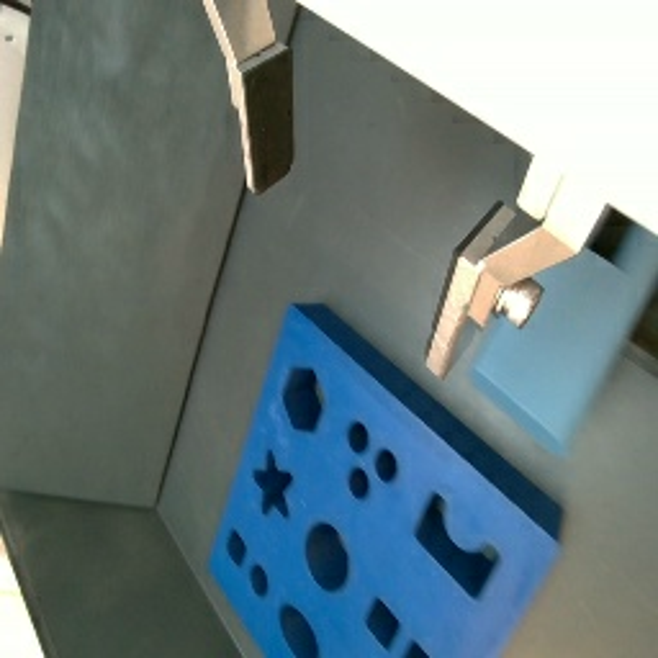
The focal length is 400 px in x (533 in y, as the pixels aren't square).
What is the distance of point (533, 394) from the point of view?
19.3 centimetres

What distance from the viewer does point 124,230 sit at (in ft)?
1.357

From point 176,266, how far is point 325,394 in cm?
21.7

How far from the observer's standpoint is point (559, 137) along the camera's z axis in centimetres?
6.5

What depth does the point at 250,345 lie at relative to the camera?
43.4 centimetres

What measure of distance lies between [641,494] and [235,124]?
0.401 meters

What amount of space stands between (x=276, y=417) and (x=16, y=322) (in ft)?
0.980

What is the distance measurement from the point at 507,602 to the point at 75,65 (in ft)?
1.544

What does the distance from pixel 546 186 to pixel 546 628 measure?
286 millimetres

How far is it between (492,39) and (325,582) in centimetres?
33.3

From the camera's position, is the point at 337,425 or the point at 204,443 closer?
the point at 337,425

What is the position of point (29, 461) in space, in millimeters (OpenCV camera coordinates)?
(-349, 116, 476)

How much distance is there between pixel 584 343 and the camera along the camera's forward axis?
0.195 metres

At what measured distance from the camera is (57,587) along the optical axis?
0.441m

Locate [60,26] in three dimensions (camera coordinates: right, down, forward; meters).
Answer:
(-0.228, -0.200, 0.348)

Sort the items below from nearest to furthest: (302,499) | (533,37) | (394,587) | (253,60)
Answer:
(533,37) → (253,60) → (394,587) → (302,499)

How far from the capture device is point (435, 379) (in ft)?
1.063

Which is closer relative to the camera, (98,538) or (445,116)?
(445,116)

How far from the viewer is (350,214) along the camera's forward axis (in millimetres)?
362

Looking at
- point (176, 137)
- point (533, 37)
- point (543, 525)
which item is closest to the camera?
point (533, 37)

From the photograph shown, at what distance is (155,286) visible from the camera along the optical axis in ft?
1.442

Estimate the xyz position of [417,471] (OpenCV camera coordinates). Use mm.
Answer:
(68, 74, 282)

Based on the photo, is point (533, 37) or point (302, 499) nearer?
point (533, 37)
